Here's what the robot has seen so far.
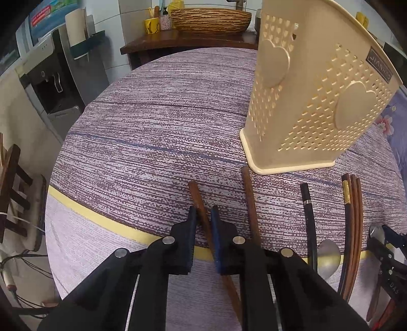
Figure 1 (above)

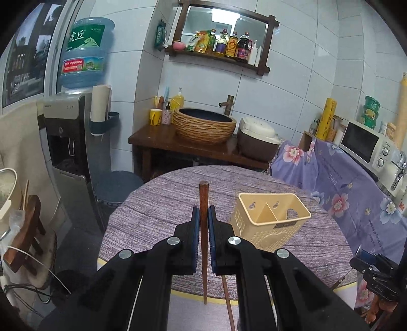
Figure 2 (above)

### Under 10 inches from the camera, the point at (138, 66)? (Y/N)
N.

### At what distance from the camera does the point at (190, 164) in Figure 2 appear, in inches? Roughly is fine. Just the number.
46

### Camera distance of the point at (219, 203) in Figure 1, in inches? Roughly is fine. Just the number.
5

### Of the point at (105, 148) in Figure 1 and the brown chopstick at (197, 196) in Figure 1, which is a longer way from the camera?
point at (105, 148) in Figure 1

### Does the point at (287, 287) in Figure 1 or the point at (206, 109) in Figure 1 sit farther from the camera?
point at (206, 109) in Figure 1

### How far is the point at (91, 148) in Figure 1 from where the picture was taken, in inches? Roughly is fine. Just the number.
6

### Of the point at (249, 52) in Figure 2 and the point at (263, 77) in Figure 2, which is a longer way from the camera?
point at (263, 77) in Figure 2

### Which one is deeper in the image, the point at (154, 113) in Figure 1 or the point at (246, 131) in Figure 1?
point at (154, 113) in Figure 1

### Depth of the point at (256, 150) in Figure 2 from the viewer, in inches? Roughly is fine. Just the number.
30

